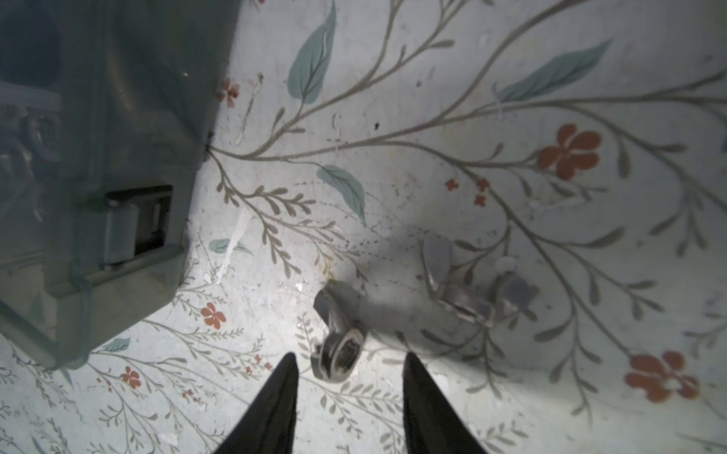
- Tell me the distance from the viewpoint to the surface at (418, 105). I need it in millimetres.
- approx. 88 mm
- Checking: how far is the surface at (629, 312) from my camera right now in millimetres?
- approx. 82 mm
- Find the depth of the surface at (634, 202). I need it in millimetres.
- approx. 76 mm
